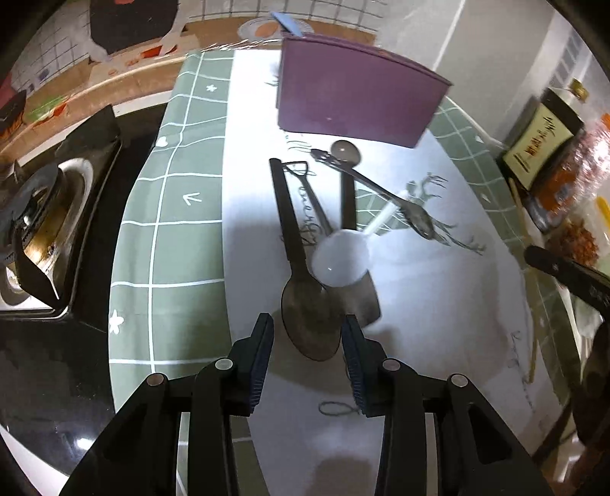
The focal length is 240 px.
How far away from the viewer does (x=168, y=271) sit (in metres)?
0.130

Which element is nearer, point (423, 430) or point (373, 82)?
point (423, 430)

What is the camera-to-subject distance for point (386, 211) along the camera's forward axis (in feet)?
0.620

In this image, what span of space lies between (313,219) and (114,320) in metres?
0.154

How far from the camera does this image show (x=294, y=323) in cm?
13.2

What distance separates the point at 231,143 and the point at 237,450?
24.0 cm

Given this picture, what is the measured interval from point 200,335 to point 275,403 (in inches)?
2.22

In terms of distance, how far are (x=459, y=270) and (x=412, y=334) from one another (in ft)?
0.267

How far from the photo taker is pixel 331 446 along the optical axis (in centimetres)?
10.1

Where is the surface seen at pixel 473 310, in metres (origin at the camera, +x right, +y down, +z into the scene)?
(0.141, 0.044, 0.158)

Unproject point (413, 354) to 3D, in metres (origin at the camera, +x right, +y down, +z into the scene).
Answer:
(0.071, 0.064, 0.134)

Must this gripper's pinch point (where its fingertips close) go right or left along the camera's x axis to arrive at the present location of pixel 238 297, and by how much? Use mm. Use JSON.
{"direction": "left", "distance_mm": 40}

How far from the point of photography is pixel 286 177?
0.189m

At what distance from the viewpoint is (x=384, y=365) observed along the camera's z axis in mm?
70

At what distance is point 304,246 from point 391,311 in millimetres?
74

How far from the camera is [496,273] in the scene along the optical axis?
182 millimetres

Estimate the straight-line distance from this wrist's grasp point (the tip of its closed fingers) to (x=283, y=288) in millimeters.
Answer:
24

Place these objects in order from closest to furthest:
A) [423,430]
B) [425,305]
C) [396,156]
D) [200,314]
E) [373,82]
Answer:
[423,430] → [200,314] → [425,305] → [373,82] → [396,156]

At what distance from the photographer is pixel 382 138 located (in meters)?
0.240

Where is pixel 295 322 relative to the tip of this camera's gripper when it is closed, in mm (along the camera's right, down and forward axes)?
(-6, 3, 2)

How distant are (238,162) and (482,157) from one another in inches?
13.49

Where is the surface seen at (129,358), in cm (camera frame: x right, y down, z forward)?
(-9.8, 5.6, 9.4)

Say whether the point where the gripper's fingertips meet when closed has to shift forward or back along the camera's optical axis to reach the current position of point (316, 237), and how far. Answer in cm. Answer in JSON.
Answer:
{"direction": "forward", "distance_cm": 3.5}

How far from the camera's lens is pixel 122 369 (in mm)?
89

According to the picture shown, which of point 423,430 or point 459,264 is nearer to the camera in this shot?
point 423,430

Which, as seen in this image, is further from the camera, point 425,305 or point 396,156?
point 396,156

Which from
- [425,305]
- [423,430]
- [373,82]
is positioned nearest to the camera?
[423,430]
